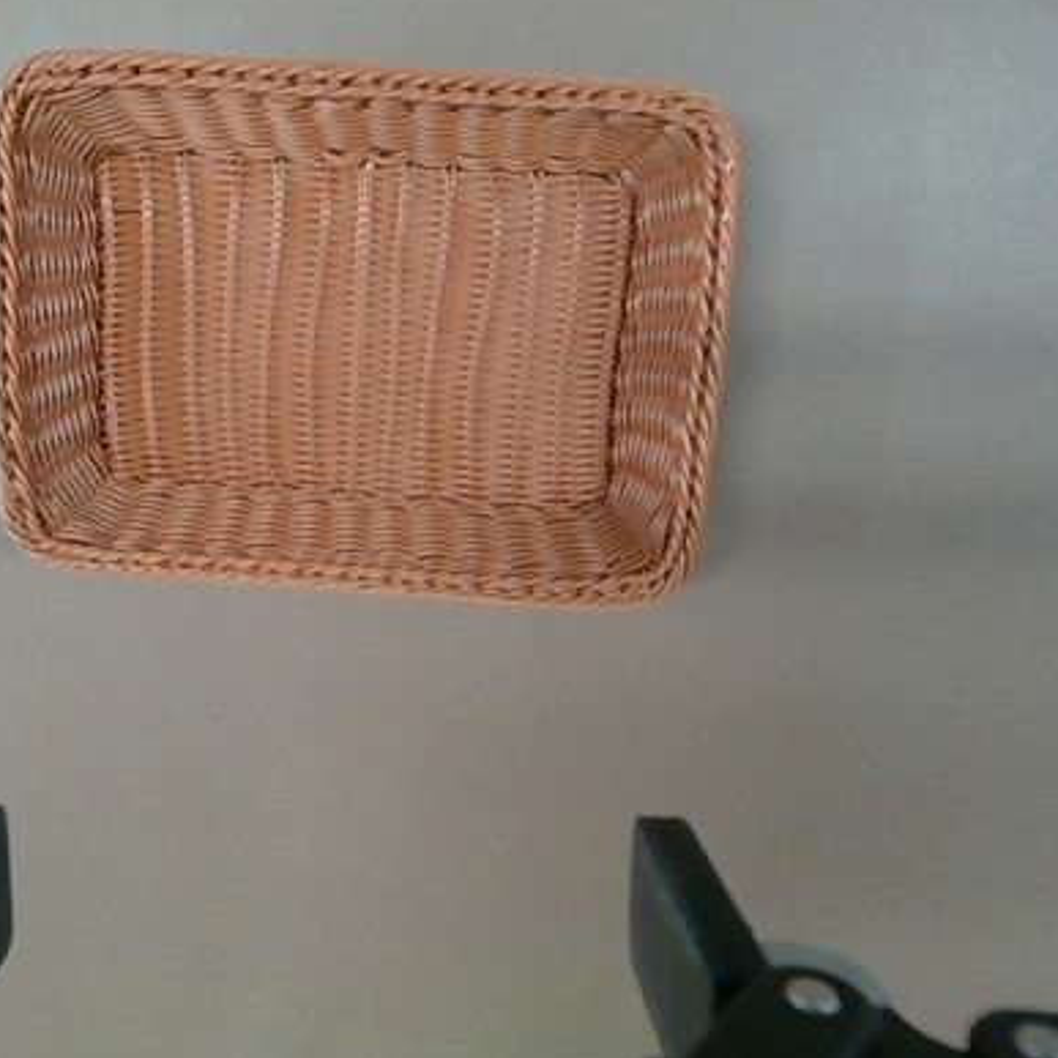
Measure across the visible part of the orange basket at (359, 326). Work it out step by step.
Physical size ≈ 24.3 cm
Edge pixels: (335, 584), (368, 66)
Size in pixels = √((368 - 335)² + (584 - 66)²) = 519 px
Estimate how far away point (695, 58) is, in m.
0.525
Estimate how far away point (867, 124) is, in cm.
52.9
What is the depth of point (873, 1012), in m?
0.103
